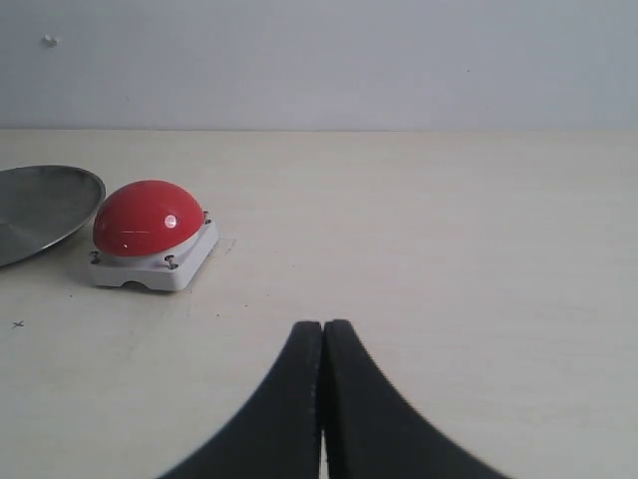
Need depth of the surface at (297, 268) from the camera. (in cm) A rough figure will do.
About 43 cm.
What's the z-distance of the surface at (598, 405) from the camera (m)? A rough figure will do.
0.31 m.
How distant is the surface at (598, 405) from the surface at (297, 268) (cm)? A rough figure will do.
Close to 24 cm.
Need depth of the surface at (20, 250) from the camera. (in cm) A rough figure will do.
Around 47 cm.
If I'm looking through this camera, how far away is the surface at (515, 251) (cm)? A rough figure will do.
Looks like 44 cm.
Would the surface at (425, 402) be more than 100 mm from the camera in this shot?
yep
